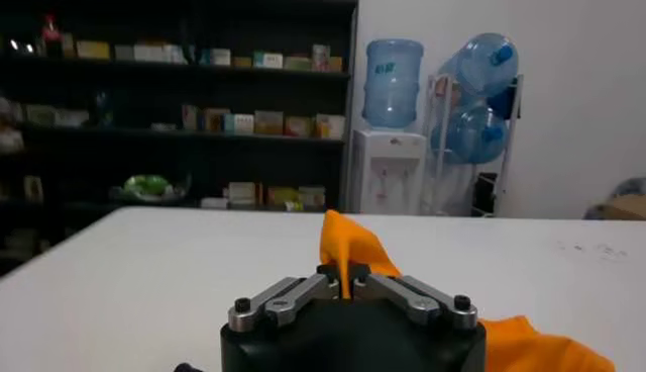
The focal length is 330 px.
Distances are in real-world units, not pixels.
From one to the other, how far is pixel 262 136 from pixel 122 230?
1.087 meters

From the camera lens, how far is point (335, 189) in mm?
1913

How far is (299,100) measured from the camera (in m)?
1.828

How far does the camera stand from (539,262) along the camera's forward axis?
0.527 metres

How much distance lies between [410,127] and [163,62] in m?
1.308

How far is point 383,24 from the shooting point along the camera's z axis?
1753 millimetres

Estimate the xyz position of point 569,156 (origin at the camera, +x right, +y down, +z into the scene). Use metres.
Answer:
(1.512, -0.203, 2.037)

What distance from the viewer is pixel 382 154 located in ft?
5.048

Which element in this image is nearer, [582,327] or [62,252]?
[582,327]

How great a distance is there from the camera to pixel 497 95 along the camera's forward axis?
162.2 cm

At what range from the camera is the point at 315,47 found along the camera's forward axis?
5.354 feet

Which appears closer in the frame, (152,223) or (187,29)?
(152,223)

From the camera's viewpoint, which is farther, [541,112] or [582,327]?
[541,112]

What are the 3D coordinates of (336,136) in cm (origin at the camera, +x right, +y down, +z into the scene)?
(5.2, -25.6, 164.1)

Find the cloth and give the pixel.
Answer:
(348, 245)

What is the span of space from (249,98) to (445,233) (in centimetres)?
145.6

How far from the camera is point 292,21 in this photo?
5.596 feet

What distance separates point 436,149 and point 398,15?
2.408 ft
